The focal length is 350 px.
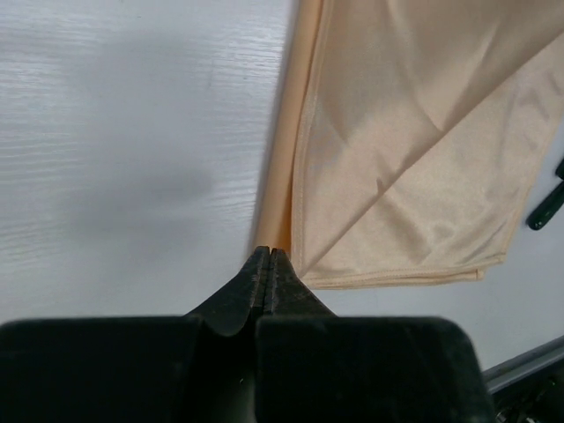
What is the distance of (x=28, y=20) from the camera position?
13.4 centimetres

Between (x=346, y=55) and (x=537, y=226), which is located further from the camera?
(x=537, y=226)

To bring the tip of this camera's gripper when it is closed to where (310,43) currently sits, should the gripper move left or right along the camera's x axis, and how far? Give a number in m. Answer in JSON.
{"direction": "right", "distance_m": 0.020}

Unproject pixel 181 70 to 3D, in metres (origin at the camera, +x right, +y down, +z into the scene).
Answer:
(-0.048, -0.069, 0.162)

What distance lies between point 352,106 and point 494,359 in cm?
35.9

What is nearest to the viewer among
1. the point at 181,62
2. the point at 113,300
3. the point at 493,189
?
the point at 181,62

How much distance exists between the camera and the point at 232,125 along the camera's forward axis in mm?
180

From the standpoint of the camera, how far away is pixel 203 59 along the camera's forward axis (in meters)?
0.16

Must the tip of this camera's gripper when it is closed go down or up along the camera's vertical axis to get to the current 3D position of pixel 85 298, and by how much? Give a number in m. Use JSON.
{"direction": "down", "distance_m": 0.026}

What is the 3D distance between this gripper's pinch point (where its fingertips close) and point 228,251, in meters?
0.06

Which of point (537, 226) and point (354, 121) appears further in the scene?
point (537, 226)

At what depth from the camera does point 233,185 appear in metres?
0.19

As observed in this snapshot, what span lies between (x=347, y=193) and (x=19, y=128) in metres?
0.17

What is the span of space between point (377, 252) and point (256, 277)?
165mm

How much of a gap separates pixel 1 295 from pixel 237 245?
0.382 feet

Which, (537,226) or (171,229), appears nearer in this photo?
(171,229)

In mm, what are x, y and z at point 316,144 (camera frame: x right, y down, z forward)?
(19, -42, 203)

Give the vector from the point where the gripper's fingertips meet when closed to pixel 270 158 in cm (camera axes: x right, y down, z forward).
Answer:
(-0.2, -4.9, 4.6)

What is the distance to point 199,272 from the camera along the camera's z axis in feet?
0.66

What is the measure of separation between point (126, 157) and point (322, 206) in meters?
0.12

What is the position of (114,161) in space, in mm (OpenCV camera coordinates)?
(-81, -26, 163)

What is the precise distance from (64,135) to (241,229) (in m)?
0.10

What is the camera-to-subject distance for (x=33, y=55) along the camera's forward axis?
13.7 cm

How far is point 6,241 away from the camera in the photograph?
0.15 meters

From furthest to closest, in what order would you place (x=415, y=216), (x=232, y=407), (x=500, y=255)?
1. (x=500, y=255)
2. (x=415, y=216)
3. (x=232, y=407)

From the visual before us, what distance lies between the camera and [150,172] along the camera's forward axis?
6.73 inches

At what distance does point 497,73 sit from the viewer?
0.809 ft
